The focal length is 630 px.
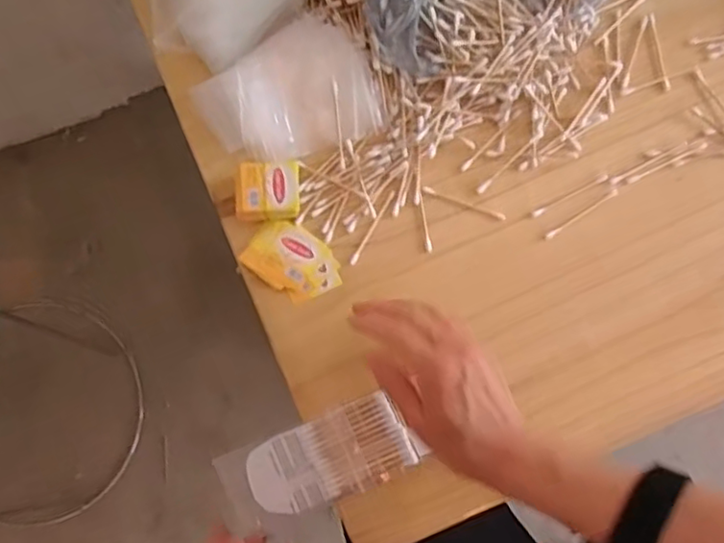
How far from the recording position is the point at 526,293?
0.499m

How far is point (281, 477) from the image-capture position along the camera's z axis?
45.4 centimetres

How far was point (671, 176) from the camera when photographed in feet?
1.736

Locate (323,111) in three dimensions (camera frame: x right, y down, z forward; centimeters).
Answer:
(-3.3, -12.9, 52.2)

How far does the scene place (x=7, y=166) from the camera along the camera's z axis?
1010 mm

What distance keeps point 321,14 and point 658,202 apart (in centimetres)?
31.7

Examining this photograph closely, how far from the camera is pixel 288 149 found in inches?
20.57

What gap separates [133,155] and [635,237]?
810 millimetres

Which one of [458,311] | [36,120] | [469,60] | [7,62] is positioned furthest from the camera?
[36,120]

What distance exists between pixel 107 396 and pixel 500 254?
2.273 ft

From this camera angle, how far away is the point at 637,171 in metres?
0.527

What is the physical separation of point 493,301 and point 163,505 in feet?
2.231

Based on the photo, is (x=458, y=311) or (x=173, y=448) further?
(x=173, y=448)

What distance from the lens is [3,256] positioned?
3.324 feet

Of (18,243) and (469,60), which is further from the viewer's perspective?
(18,243)

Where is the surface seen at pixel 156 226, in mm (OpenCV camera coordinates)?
(-320, -69, 969)

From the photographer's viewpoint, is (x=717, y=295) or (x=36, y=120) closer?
(x=717, y=295)

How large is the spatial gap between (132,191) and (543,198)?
0.711 m

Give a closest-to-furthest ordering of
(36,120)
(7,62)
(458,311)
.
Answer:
1. (458,311)
2. (7,62)
3. (36,120)

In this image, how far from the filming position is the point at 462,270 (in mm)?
500

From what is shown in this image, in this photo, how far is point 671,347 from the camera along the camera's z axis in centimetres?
50.1

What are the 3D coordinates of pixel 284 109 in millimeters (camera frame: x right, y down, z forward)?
(-63, -130, 517)

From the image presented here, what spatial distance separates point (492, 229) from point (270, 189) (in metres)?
0.178
